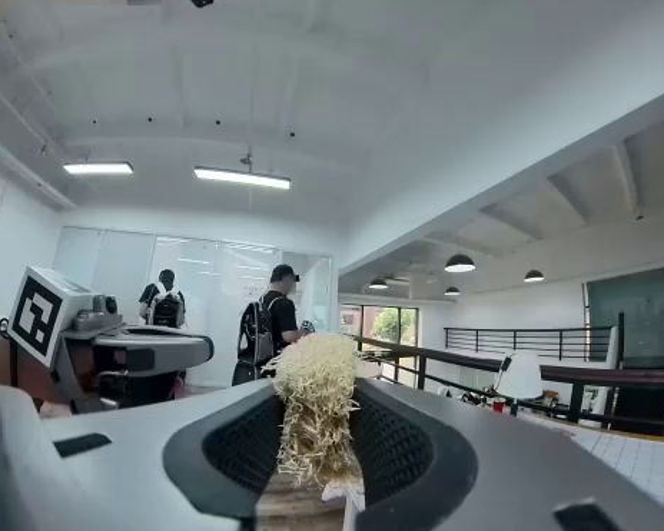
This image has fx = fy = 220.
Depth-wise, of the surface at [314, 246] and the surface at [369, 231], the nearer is the surface at [369, 231].
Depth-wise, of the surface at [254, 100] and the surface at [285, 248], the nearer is the surface at [254, 100].
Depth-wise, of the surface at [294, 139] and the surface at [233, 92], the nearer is the surface at [233, 92].
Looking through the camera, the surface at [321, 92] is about 2.26 m away.
